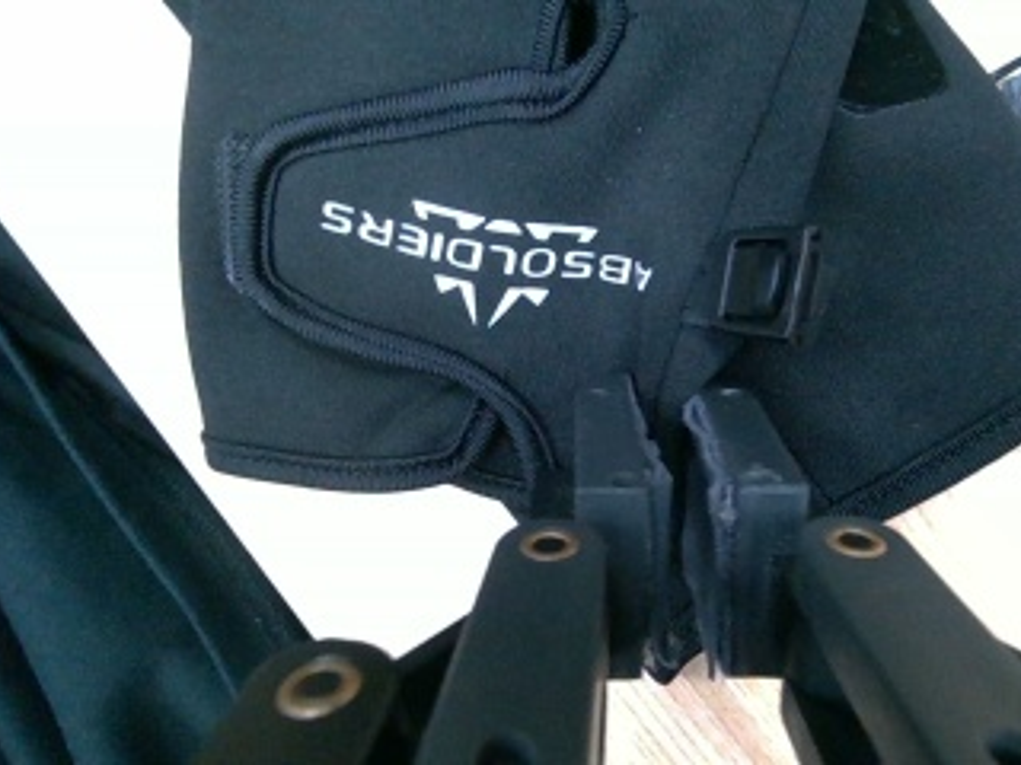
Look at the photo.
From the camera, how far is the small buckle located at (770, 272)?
8.0 cm.
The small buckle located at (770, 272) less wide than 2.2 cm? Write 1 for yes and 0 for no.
1
